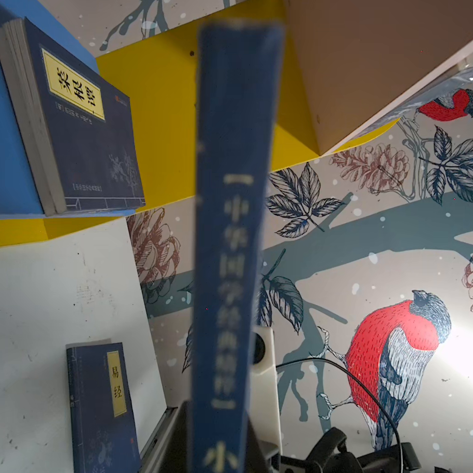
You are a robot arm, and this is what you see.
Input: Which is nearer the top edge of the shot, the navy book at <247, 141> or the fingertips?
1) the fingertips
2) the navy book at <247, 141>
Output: 2
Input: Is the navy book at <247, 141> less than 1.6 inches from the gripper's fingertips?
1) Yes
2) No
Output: 2
